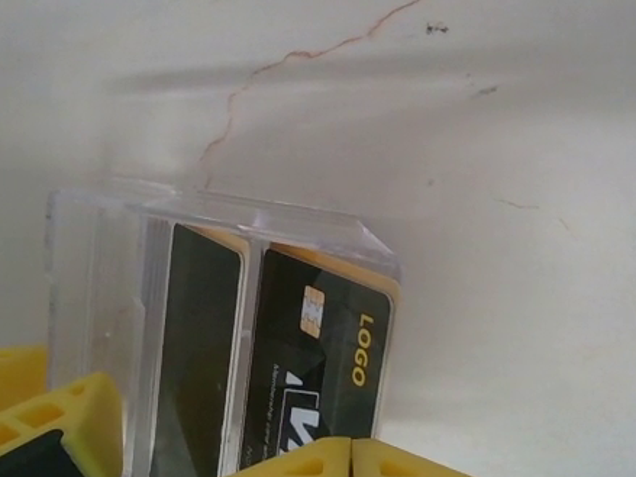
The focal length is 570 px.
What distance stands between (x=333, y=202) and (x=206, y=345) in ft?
0.197

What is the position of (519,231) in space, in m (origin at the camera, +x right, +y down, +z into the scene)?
(0.060, -0.002, 0.167)

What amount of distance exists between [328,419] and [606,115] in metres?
0.114

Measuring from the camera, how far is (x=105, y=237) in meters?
0.206

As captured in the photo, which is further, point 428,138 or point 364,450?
point 428,138

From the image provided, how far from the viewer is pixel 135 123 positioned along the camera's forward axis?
7.83 inches

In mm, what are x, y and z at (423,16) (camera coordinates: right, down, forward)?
(31, -66, 170)

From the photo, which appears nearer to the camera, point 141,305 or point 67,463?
point 67,463

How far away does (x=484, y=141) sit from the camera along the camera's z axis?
0.549 feet

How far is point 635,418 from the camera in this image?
0.161m

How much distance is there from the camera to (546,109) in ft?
0.531

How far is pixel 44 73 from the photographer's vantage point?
20.7 centimetres

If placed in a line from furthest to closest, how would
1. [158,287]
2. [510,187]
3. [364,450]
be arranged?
1. [158,287]
2. [510,187]
3. [364,450]

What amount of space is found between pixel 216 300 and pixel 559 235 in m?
0.100

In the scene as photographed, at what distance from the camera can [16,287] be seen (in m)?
0.218

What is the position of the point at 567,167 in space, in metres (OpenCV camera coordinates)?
(0.072, -0.021, 0.162)

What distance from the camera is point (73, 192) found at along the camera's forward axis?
20.8cm

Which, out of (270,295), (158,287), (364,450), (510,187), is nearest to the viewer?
(364,450)

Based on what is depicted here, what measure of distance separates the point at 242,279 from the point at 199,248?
2.2 cm

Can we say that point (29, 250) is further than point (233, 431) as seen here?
Yes

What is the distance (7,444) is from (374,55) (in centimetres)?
14.6

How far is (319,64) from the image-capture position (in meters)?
0.179

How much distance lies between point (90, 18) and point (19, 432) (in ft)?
0.447
